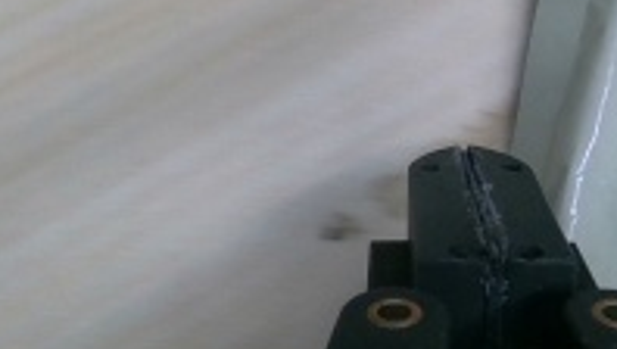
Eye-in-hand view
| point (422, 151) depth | 0.13 metres |
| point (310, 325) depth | 0.12 metres |
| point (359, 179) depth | 0.13 metres |
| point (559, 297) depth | 0.08 metres |
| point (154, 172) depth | 0.13 metres |
